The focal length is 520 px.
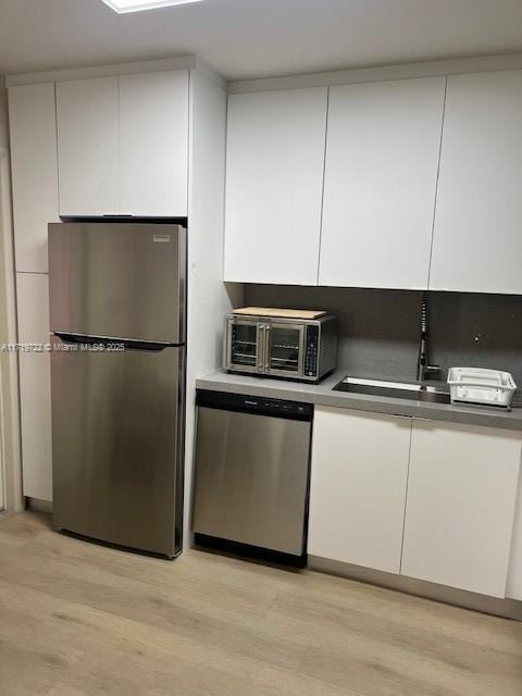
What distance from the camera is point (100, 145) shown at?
2.61 m

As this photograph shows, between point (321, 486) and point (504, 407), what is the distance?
0.92 meters

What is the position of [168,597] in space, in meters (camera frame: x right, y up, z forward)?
(-0.43, -1.16, 2.40)

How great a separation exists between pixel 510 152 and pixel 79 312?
7.13 feet

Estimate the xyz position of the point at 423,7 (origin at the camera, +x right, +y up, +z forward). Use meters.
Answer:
(0.59, 1.24, 1.87)

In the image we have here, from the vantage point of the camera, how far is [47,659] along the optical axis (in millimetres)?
1999

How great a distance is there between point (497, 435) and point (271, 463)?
1042mm

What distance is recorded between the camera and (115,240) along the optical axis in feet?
8.20

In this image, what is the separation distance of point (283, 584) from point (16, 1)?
107 inches

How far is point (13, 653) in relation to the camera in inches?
79.7

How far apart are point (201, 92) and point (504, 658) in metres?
2.80

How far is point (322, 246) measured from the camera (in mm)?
2637

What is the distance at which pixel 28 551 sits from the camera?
108 inches

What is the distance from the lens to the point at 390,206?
2.50 m

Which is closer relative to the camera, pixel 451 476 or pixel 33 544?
pixel 451 476

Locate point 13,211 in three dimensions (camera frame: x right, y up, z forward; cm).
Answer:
(-139, 76, 289)

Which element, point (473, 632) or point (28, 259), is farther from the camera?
point (28, 259)

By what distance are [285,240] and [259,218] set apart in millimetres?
191

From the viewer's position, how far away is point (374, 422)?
7.81 ft

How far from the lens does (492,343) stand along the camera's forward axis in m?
2.67
